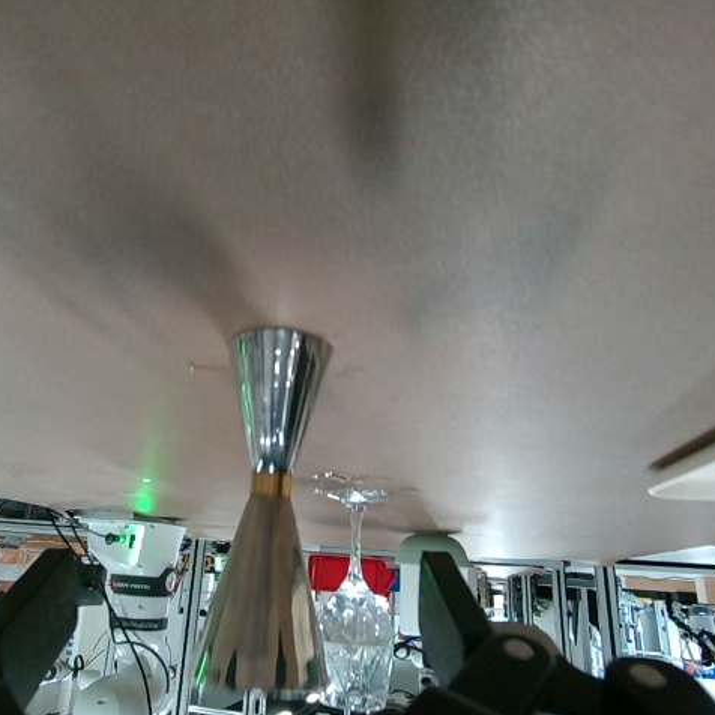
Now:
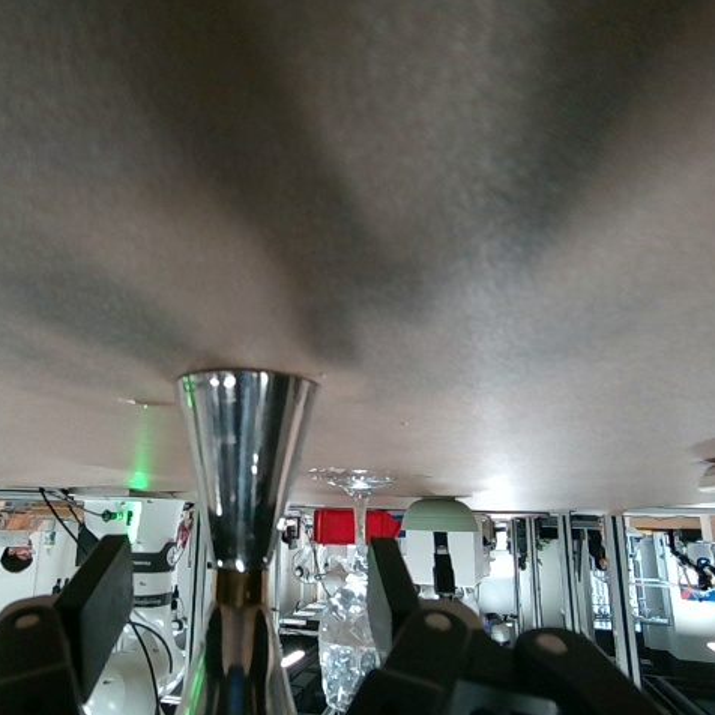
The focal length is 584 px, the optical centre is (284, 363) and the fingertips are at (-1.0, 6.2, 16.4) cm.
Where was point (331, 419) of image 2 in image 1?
[340, 392]
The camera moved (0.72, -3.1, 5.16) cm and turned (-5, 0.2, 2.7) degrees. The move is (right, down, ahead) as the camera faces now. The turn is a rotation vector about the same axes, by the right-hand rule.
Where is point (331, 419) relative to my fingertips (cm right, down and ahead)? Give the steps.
Same point in image 1: (340, 392)
Lens distortion: small
Without the rotation = (340, 392) rotated by (5, -0.2, -2.7) degrees = (338, 338)
Parallax in y = 338 - 419 = -81 px
Pixels from centre = 338 - 363 = -25 px
Depth = (focal length · move down - pixels from centre · move ahead) / parallax = (584 · (-3.1) - (-25) · 5.16) / (-81) = (-1810.4 - (-129)) / (-81) = -1681.4 / (-81) = 20.8 cm
Right of the camera = (x - centre x) · depth / focal length = (331 - 284) · 20.8 / 584 = 1.7 cm
Down from the camera = (y - centre y) · depth / focal length = (419 - 363) · 20.8 / 584 = 2.0 cm
Offset = (right, down, depth) - fingertips = (1.7, 2.0, 20.8) - (-1.0, 6.2, 16.4) = (2.7, -4.2, 4.4) cm
Between the fingers? no
